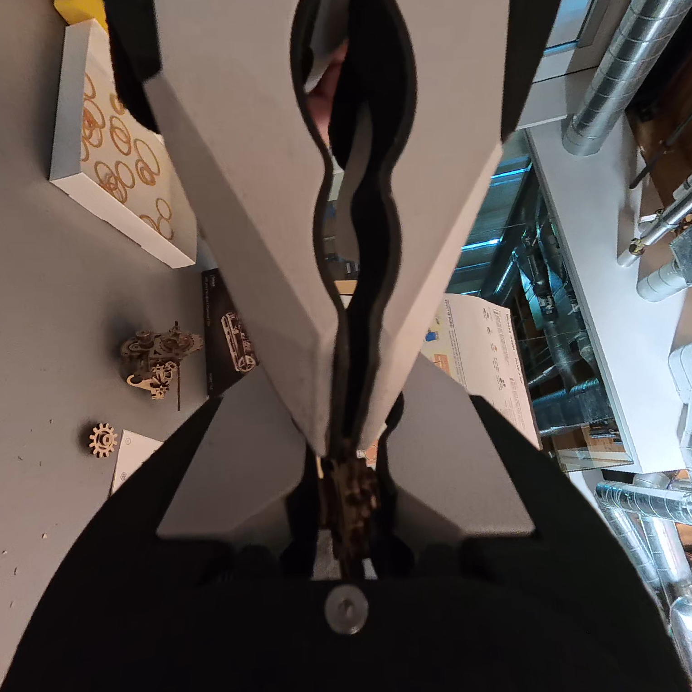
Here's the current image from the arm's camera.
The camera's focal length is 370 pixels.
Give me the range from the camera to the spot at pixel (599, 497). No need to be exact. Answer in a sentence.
The distance between the lens and the spot at pixel (599, 497) is 3.04m.

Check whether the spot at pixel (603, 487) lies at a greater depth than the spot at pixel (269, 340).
Yes

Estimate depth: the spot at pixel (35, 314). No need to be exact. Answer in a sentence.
The estimated depth of the spot at pixel (35, 314) from the camera is 0.29m.

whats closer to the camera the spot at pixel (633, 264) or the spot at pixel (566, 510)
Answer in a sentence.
Between the spot at pixel (633, 264) and the spot at pixel (566, 510), the one closer to the camera is the spot at pixel (566, 510).

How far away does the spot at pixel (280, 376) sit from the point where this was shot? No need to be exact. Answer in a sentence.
The estimated depth of the spot at pixel (280, 376) from the camera is 0.07m.

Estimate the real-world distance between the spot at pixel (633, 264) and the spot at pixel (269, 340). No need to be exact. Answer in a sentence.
The direct distance between the spot at pixel (633, 264) and the spot at pixel (269, 340) works out to 3.51m.

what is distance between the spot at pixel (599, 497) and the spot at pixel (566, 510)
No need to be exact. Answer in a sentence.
The estimated distance from the spot at pixel (566, 510) to the spot at pixel (599, 497) is 3.85m.

